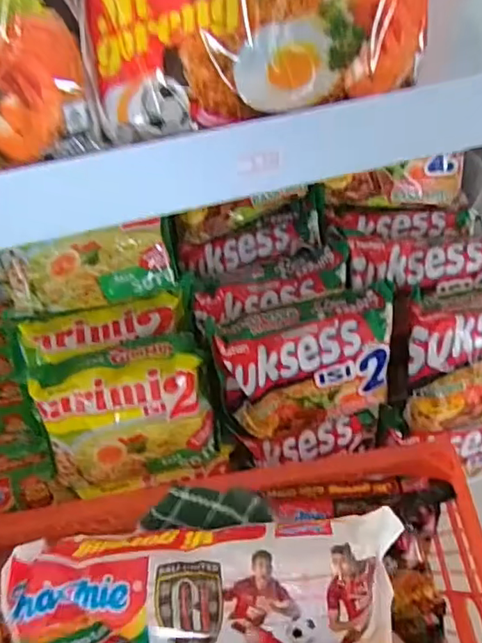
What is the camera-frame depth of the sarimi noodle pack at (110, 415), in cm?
44.1
